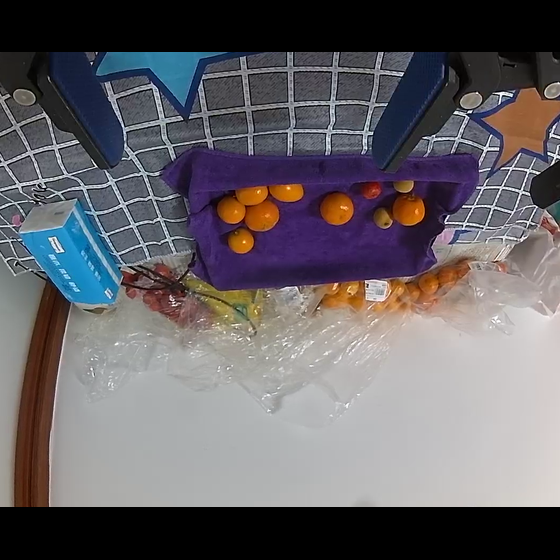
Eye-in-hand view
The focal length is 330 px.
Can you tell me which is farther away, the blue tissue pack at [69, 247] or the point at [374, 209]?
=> The point at [374, 209].
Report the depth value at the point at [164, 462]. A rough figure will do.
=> About 492 millimetres.
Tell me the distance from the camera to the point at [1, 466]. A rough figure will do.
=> About 356 millimetres.
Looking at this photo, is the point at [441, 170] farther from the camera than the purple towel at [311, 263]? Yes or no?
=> No.
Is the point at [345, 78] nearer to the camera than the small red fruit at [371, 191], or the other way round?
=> The point at [345, 78].
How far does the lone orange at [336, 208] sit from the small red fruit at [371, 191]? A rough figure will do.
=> About 47 millimetres.
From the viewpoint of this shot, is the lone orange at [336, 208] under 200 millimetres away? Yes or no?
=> No.
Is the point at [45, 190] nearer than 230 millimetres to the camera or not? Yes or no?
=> No.
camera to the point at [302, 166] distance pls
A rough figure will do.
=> About 340 millimetres.
